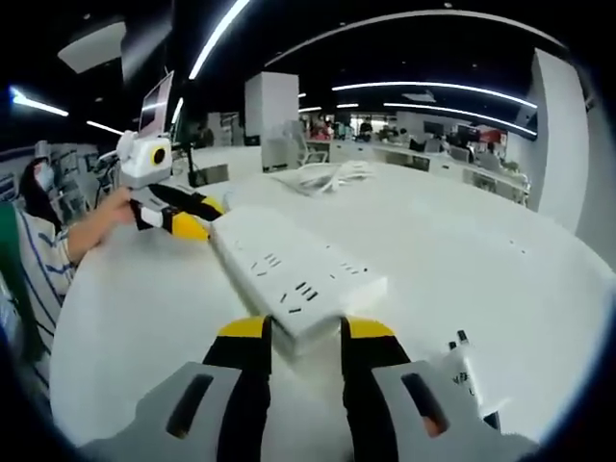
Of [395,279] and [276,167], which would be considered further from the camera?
[276,167]

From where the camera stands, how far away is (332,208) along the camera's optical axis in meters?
0.359

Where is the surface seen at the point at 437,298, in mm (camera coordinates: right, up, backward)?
(123, -64, -156)

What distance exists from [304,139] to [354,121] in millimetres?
2090

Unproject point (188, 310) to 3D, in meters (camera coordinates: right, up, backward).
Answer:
(-0.102, -0.069, -0.146)

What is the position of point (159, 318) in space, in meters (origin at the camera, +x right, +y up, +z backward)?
(-0.129, -0.076, -0.132)

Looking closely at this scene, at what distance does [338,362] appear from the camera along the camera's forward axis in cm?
11.3

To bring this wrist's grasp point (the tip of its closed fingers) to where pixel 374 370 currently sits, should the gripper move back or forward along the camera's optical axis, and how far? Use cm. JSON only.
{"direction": "back", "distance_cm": 6.8}

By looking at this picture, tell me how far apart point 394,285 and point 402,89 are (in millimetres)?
5395

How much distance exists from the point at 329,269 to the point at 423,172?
903 millimetres

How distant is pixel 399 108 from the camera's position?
3951mm

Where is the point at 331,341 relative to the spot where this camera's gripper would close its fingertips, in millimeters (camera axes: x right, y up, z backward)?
(6, -23, -1)

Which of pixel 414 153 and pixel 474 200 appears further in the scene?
pixel 414 153

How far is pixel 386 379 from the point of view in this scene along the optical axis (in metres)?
0.053

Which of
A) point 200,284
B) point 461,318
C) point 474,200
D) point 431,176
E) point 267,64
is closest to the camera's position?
point 461,318

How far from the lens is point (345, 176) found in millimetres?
477

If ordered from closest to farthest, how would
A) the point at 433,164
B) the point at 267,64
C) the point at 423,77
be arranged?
the point at 433,164 → the point at 423,77 → the point at 267,64

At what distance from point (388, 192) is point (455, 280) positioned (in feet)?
1.054

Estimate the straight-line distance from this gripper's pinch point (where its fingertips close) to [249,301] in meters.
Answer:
0.069

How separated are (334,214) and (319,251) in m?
0.168

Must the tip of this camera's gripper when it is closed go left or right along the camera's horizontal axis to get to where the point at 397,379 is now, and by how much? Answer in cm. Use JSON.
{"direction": "right", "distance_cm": 2.0}

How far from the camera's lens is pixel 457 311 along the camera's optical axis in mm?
137

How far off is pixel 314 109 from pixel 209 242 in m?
5.605

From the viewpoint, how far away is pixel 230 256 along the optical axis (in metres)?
0.192

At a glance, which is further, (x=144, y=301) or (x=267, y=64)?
(x=267, y=64)

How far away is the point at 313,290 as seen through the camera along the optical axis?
0.454 feet

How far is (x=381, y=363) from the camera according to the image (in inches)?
2.54
